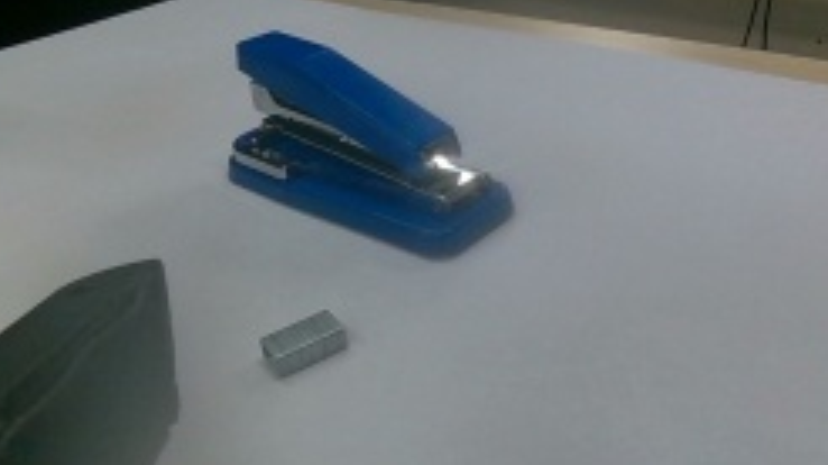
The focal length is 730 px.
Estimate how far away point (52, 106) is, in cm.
43.7
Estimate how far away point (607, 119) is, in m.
0.365
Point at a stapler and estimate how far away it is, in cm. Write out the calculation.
Position in the image: (348, 153)
Edges: (337, 220), (390, 89)
Size in the image = √((390 − 337)² + (220 − 89)²) = 141 px
Real size ≈ 5.6 cm
Distance = focal length × real size ÷ size in the image = 730 × 5.6 ÷ 141 = 29.0 cm
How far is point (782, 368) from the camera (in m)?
0.209
